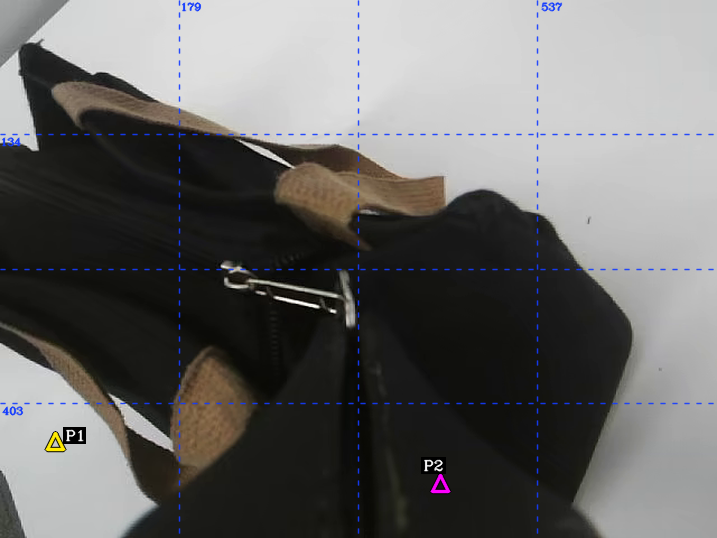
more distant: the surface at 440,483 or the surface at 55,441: the surface at 55,441
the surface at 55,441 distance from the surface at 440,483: 402 millimeters
